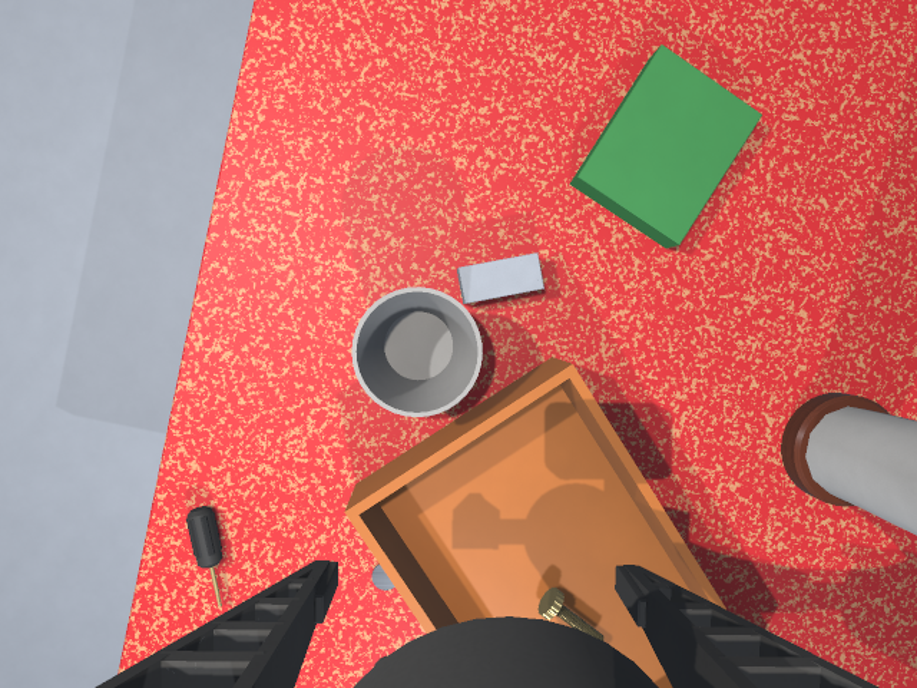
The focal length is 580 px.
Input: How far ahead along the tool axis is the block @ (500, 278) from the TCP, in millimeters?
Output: Looks like 281mm.
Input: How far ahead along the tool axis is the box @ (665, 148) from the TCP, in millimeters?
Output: Looks like 285mm.
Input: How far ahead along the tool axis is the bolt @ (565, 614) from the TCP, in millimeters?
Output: Looks like 288mm.
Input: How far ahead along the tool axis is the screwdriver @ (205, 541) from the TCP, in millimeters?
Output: Looks like 280mm.
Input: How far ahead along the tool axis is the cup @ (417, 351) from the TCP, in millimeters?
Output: Looks like 301mm.
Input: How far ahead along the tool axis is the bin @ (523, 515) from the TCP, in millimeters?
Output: Looks like 304mm.
